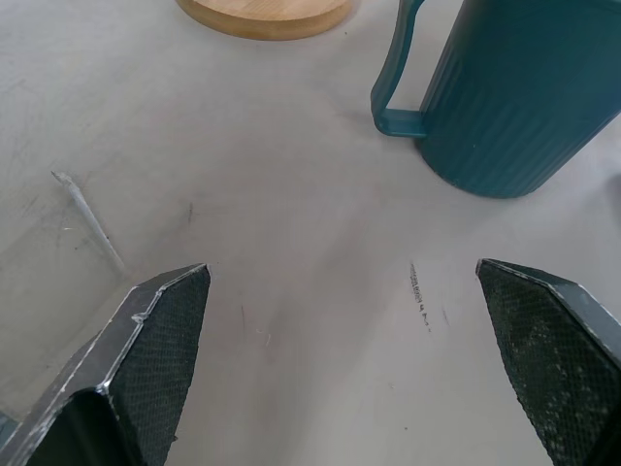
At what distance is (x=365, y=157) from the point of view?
187 mm

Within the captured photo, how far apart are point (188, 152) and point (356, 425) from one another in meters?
0.135

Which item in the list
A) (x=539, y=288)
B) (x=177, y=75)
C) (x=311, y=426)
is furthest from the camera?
(x=177, y=75)

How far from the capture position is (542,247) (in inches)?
6.73

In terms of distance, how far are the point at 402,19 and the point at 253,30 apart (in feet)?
0.341

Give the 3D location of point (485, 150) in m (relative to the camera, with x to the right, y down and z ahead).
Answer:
(0.079, -0.036, 0.167)

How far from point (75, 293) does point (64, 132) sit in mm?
85

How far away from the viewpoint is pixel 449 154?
0.595 feet

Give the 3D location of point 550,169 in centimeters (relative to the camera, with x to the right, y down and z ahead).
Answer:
(11.2, -2.9, 17.3)

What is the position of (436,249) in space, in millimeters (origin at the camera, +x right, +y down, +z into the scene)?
(57, 7, 165)

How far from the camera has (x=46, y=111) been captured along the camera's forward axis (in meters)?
0.184

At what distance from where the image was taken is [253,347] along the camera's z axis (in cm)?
13.4

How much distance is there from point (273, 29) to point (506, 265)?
0.203 meters

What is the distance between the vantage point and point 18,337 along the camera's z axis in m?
0.129

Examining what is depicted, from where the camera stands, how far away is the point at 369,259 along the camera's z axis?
0.159 meters

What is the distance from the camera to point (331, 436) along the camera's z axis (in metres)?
0.122

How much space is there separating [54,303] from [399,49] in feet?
0.569

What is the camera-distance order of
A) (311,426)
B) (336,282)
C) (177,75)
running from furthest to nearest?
(177,75)
(336,282)
(311,426)

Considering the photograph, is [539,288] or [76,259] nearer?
[539,288]

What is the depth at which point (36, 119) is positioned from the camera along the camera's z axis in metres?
0.181

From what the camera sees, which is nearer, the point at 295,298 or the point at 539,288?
the point at 539,288

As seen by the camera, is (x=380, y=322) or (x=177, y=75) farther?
(x=177, y=75)

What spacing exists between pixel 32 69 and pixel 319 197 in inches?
6.56
